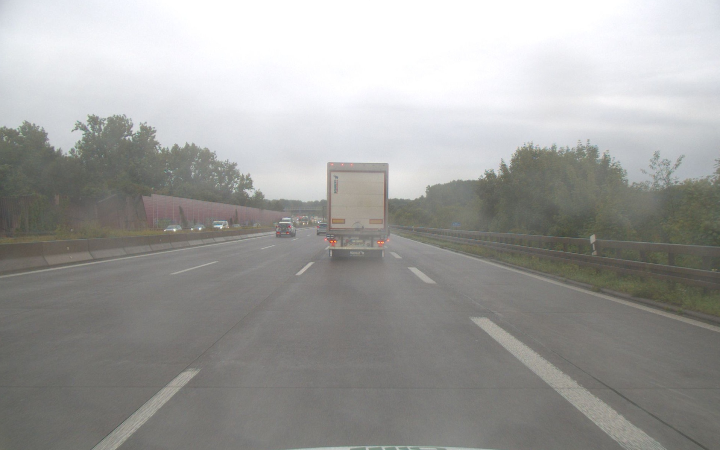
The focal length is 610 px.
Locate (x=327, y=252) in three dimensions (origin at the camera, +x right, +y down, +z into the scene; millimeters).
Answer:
(-1298, 1058, 24647)

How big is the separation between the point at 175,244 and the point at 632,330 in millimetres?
29345

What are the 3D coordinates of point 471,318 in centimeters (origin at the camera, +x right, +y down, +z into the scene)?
(185, 148, 1006)

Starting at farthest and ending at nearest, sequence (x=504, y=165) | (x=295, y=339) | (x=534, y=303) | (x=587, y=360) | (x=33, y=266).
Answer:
1. (x=504, y=165)
2. (x=33, y=266)
3. (x=534, y=303)
4. (x=295, y=339)
5. (x=587, y=360)

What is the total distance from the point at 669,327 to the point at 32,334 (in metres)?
9.25

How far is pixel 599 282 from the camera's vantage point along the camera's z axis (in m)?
15.1

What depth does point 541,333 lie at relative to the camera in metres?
8.56

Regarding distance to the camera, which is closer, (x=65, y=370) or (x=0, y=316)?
(x=65, y=370)

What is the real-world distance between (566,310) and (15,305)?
1001cm

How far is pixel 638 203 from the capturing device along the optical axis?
105ft

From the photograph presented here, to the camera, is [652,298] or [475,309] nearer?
[475,309]

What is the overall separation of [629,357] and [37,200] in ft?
210

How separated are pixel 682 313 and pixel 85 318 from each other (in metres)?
10.1

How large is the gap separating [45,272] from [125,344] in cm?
1216

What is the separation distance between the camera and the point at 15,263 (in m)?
18.4

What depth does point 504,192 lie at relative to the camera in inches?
1690

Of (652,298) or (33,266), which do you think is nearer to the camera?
(652,298)

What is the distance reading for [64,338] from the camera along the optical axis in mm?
8015

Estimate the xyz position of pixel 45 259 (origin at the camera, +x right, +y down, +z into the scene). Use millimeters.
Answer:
(-10386, 1080, 20194)

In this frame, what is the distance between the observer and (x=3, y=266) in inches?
703

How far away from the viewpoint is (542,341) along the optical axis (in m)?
8.04

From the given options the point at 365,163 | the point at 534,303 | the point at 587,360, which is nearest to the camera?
the point at 587,360

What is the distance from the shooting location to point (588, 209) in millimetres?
29462
